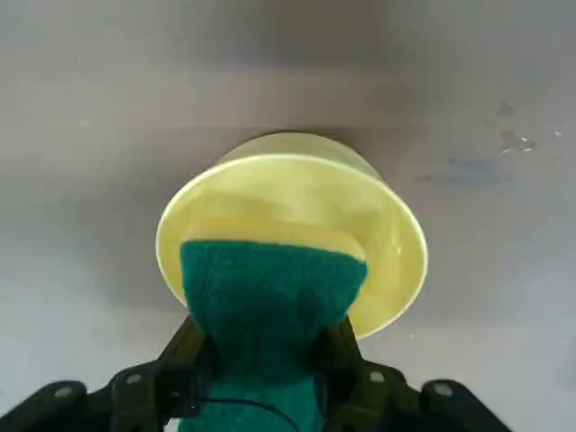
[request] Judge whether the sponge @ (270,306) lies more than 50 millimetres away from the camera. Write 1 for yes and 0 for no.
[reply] 1
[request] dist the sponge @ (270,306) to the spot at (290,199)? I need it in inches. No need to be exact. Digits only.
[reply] 3
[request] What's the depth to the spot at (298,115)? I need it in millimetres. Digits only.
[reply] 155
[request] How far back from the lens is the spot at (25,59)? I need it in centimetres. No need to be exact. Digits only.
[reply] 15
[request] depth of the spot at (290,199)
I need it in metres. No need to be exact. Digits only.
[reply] 0.18
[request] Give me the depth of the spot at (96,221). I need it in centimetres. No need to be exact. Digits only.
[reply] 20
